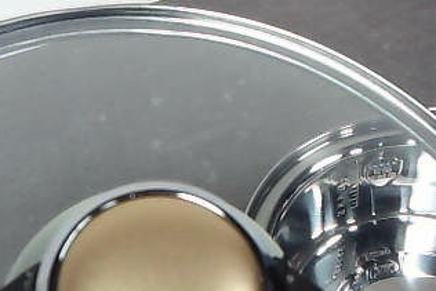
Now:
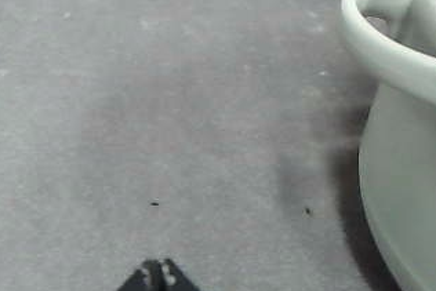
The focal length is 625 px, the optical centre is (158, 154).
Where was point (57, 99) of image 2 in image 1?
out of view
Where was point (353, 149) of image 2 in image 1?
out of view
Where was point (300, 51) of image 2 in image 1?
hidden
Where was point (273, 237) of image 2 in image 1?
out of view
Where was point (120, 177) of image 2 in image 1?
out of view
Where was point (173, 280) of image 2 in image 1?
on the gripper
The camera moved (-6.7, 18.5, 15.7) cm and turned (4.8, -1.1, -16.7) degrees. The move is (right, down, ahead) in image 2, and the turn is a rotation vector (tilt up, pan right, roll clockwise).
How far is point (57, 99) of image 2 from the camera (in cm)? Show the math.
Match in image 1: out of view, so can't triangulate
Depth: about 37.4 cm
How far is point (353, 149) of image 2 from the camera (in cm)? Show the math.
Match in image 1: out of view, so can't triangulate
Depth: about 34.0 cm
